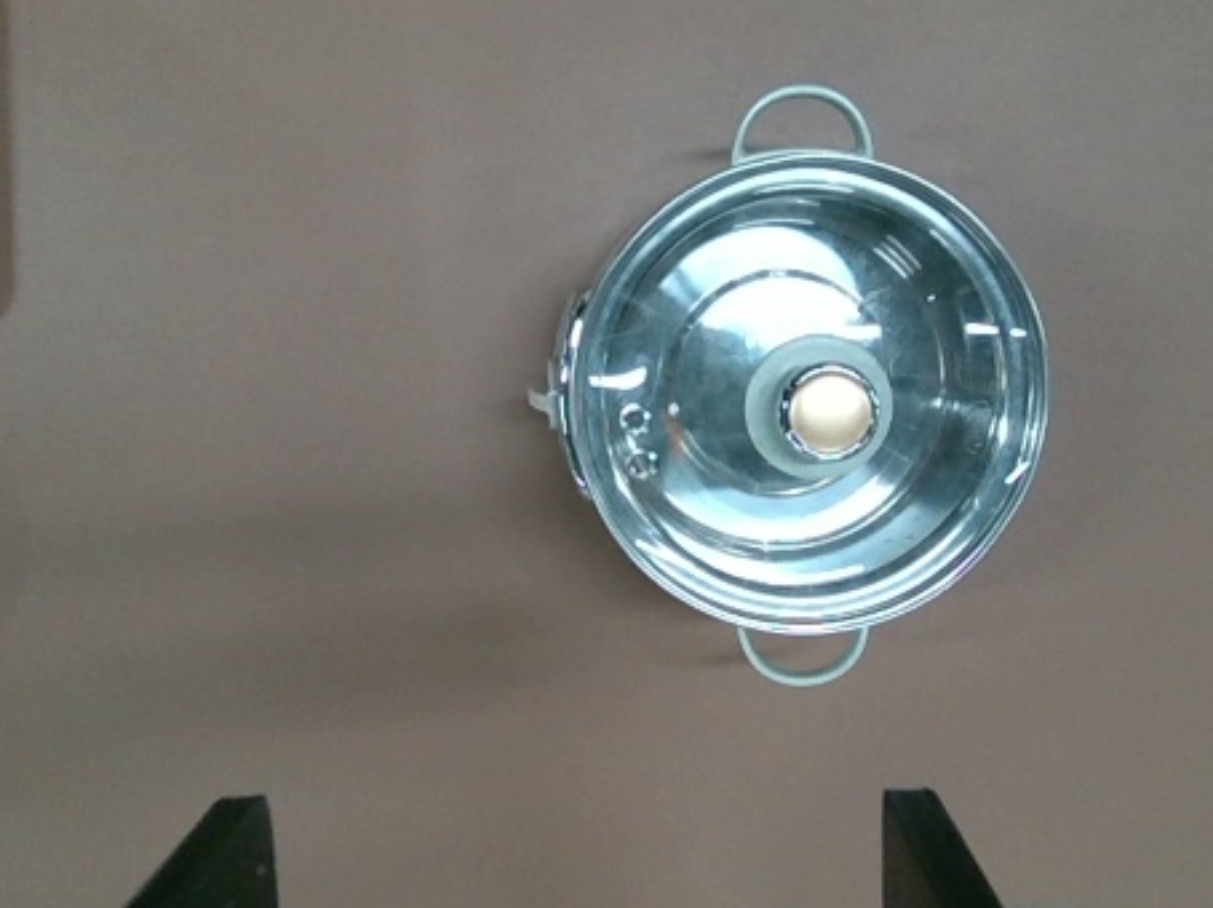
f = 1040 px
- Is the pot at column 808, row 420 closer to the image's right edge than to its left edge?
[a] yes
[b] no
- [a]
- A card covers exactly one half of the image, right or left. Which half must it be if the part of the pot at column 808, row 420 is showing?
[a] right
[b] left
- [b]
